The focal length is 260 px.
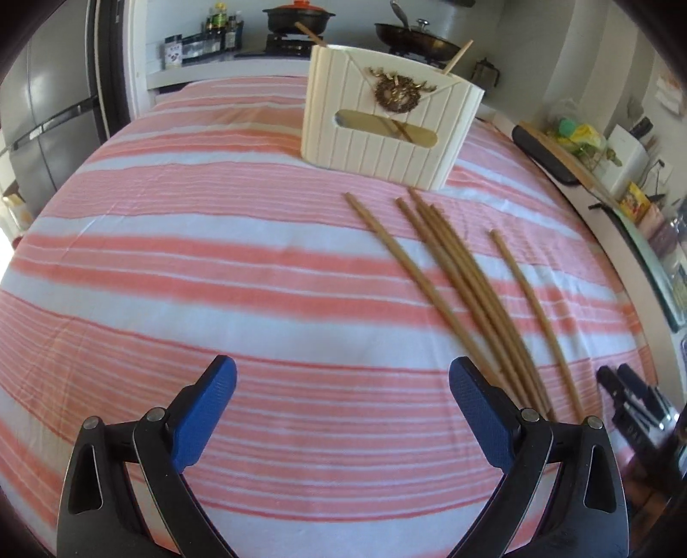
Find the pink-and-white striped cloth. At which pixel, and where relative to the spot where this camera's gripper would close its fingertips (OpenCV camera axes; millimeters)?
(214, 274), offset (-81, -41, 27)

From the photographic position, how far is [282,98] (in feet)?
1.269

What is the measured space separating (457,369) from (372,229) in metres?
0.133

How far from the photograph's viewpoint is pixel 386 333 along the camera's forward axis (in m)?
0.153

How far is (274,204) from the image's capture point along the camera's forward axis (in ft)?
0.674

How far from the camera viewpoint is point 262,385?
4.90 inches

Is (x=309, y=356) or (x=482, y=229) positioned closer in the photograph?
(x=309, y=356)

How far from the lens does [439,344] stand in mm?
155

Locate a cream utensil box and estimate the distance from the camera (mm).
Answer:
[386, 115], 198 mm

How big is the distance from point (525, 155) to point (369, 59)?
0.566 metres

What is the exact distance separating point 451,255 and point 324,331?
0.124 meters

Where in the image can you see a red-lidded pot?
[296,16]

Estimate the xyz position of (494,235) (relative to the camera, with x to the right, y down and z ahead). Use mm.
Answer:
(156, -49, 235)

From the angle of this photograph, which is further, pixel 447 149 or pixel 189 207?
pixel 447 149

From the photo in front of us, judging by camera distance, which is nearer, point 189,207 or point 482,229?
point 189,207

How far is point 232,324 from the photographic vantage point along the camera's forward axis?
0.141 metres

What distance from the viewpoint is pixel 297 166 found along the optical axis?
245mm

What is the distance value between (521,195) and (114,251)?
495 millimetres

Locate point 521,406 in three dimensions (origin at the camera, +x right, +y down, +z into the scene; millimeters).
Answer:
(122, 82, 134)

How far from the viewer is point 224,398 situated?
0.095 metres
